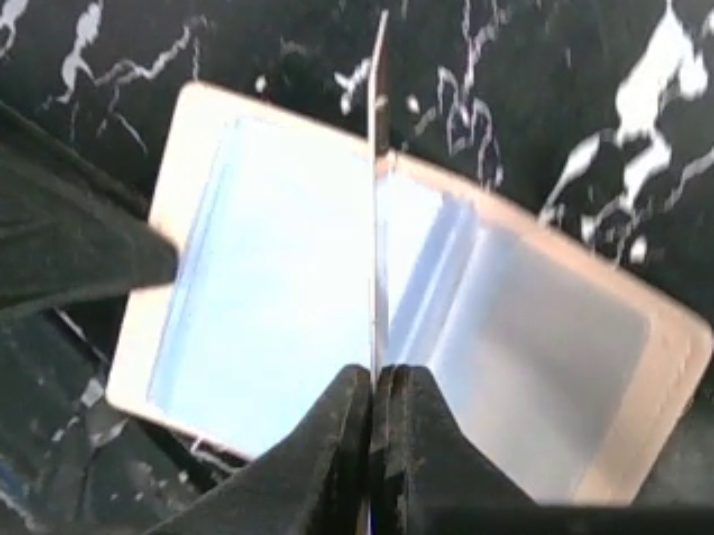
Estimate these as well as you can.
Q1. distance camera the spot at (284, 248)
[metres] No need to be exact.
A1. 0.24 metres.

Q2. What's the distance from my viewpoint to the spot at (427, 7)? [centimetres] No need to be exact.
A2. 23 centimetres.

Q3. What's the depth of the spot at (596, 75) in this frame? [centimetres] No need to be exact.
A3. 21 centimetres.

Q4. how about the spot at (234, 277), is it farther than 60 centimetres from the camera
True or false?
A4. False.

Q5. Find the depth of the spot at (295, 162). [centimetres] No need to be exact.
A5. 24 centimetres.

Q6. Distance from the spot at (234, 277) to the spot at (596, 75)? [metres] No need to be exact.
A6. 0.11 metres.

